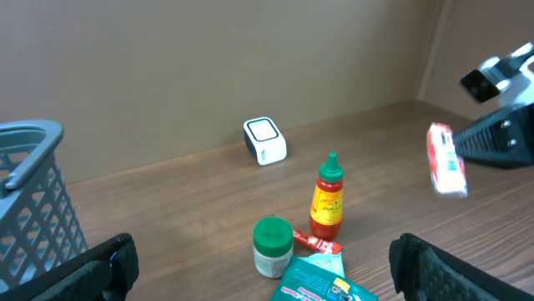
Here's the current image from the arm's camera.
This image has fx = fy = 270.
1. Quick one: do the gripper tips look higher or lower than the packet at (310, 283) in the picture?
Higher
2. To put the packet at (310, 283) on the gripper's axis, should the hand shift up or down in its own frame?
Down
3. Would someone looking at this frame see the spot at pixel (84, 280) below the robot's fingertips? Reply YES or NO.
YES
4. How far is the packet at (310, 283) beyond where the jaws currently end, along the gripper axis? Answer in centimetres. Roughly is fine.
20 cm
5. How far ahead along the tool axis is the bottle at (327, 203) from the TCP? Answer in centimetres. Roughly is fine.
31 cm
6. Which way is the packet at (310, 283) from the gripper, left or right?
Right
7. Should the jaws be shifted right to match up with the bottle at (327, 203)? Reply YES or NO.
YES
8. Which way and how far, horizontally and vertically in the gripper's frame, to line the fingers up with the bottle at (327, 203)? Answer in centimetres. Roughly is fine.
10 cm right, then 22 cm down
